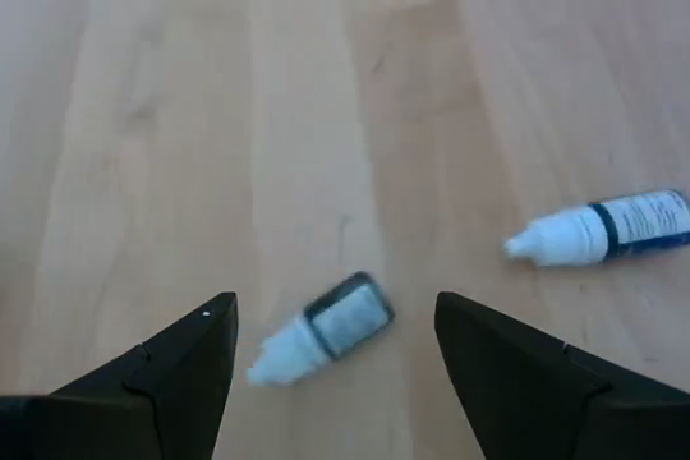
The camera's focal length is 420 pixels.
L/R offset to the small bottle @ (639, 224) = 8.7cm to the right
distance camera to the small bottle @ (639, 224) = 11.6cm
